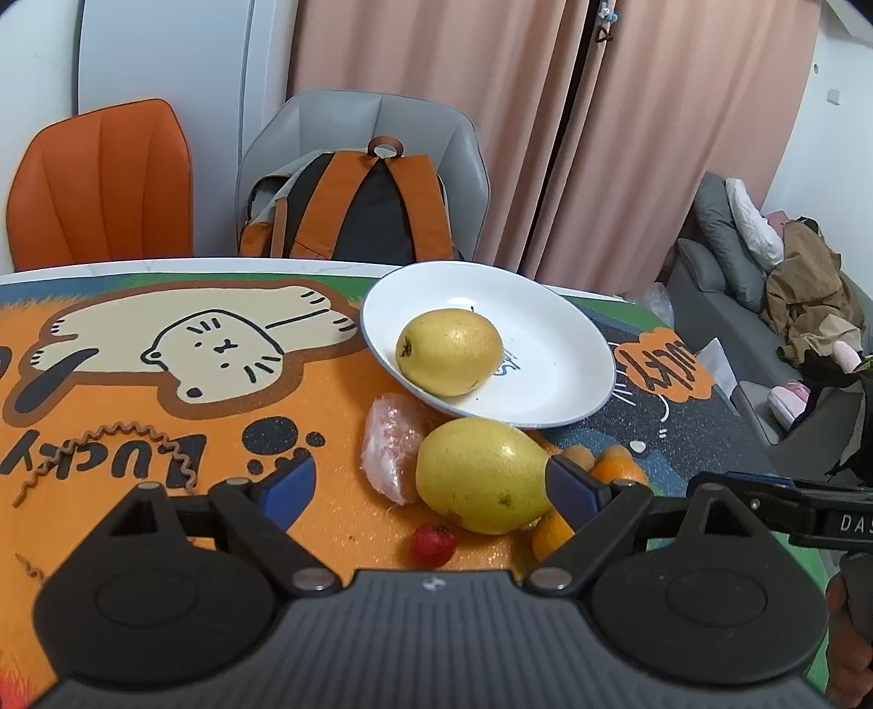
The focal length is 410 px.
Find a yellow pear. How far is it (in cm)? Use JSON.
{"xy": [449, 352], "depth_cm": 25.8}
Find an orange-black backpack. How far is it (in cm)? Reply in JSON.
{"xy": [355, 213], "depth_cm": 61.9}
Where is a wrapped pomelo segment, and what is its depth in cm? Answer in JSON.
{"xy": [390, 448], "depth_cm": 23.2}
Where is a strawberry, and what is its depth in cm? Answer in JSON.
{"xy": [432, 544], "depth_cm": 19.3}
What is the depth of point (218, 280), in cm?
36.8
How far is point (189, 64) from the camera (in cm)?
61.4
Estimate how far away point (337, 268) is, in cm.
42.3
